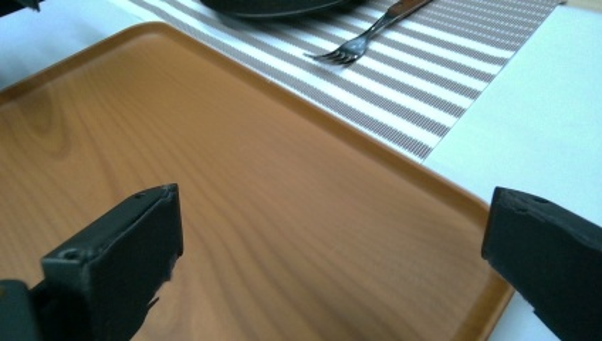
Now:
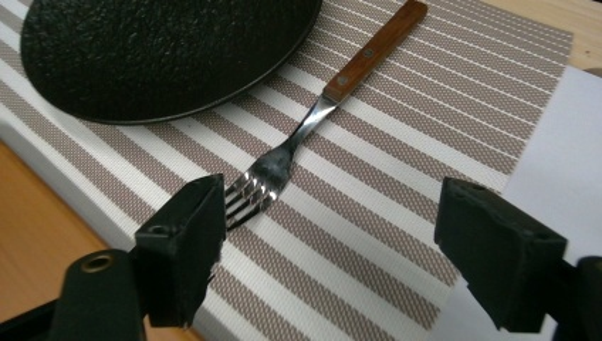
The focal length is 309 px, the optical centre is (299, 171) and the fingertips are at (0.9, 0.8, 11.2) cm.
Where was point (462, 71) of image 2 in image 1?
[482, 9]
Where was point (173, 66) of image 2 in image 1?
out of view
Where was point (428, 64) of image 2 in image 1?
[459, 6]
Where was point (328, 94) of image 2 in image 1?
[390, 14]
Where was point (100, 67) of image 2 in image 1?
out of view
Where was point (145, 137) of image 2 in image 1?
[258, 33]
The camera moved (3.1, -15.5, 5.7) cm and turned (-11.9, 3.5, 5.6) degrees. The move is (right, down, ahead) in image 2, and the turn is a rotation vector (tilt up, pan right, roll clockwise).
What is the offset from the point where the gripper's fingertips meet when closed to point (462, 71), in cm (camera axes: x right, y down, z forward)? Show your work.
Match in image 1: (482, 9)
Lens distortion: small
Corrected for the turn = (482, 9) rotated by (11.9, -3.5, -5.6) degrees = (461, -96)
Disparity in y = -96 − 71 = -167 px
Pixels from centre = -96 − 171 = -267 px
Depth = (focal length × move down − pixels from centre × move ahead) ÷ disparity = (309 × (-15.5) − (-267) × 5.7) ÷ (-167) = (-4789.5 − (-1521.9)) ÷ (-167) = -3267.6 ÷ (-167) = 19.6 cm
Right of the camera = (x − centre x) × depth ÷ focal length = (462 − 299) × 19.6 ÷ 309 = 10.3 cm
Down from the camera = (y − centre y) × depth ÷ focal length = (71 − 171) × 19.6 ÷ 309 = -6.3 cm
Offset = (right, down, depth) − fingertips = (10.3, -6.3, 19.6) − (0.9, 0.8, 11.2) = (9.4, -7.1, 8.4) cm
Between the fingers? no
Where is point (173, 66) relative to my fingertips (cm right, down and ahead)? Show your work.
Match in image 1: out of view, so can't triangulate
Estimated depth ≈ 20.3 cm
Right of the camera = (x − centre x) × depth ÷ focal length = (173 − 299) × 20.3 ÷ 309 = -8.3 cm
Down from the camera = (y − centre y) × depth ÷ focal length = (66 − 171) × 20.3 ÷ 309 = -6.9 cm
Offset = (right, down, depth) − fingertips = (-8.3, -6.9, 20.3) − (0.9, 0.8, 11.2) = (-9.2, -7.7, 9.1) cm
Between the fingers? no
